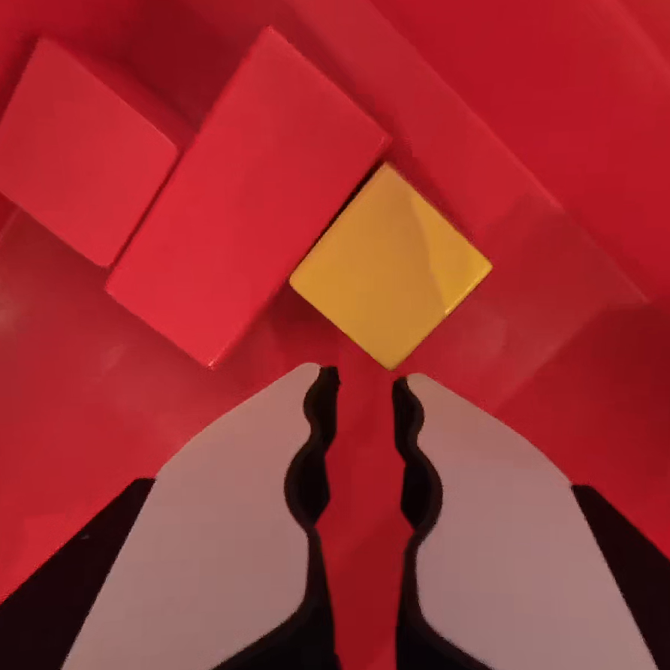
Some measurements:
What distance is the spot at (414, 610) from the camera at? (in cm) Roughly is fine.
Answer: 7 cm
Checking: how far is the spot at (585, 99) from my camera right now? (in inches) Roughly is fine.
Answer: 4 in
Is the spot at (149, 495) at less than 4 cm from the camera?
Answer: No
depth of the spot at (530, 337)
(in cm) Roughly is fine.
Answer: 15 cm
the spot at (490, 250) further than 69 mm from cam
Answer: Yes
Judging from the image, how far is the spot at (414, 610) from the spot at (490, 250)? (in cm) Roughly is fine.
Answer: 10 cm
